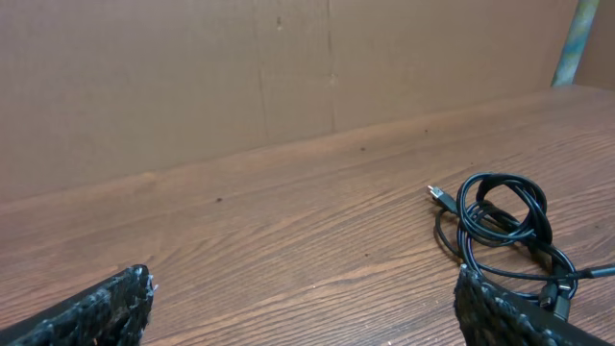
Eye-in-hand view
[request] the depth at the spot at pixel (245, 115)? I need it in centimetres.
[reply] 60.5 cm
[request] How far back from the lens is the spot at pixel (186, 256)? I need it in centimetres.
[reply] 36.8 cm
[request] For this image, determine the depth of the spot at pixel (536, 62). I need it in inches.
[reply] 32.4 in
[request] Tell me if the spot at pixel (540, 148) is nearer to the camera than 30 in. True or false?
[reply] true
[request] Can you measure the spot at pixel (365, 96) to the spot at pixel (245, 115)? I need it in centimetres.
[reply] 26.3 cm
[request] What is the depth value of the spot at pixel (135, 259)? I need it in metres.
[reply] 0.369 m
